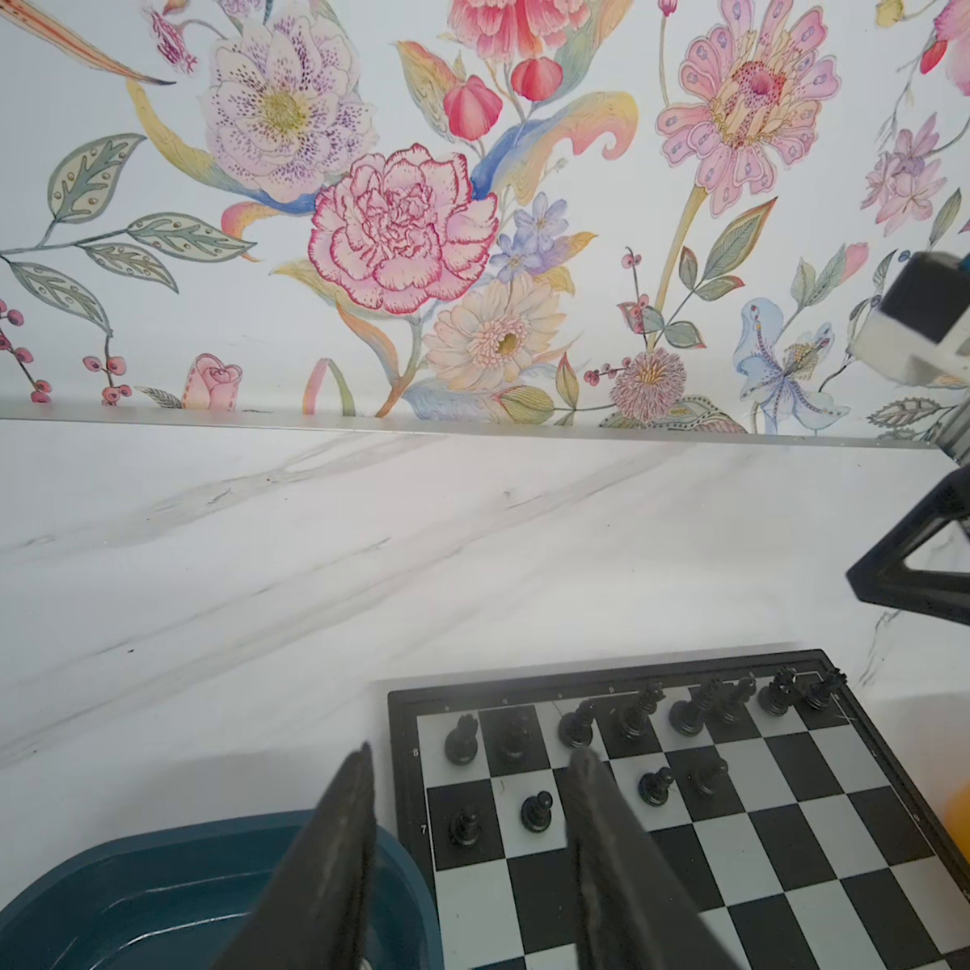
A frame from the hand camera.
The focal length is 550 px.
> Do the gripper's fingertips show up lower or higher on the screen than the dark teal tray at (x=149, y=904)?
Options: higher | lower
higher
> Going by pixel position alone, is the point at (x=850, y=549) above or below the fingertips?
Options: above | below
above
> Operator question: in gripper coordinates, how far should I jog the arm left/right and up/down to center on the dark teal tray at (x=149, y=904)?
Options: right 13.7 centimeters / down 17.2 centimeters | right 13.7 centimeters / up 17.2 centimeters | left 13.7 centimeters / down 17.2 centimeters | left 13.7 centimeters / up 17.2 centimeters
left 13.7 centimeters / down 17.2 centimeters
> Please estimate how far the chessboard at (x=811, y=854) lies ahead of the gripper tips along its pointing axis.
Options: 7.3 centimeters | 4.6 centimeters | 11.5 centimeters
11.5 centimeters
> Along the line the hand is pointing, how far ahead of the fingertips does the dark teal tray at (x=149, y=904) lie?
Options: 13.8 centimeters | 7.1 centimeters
7.1 centimeters
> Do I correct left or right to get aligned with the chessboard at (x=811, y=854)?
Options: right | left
right
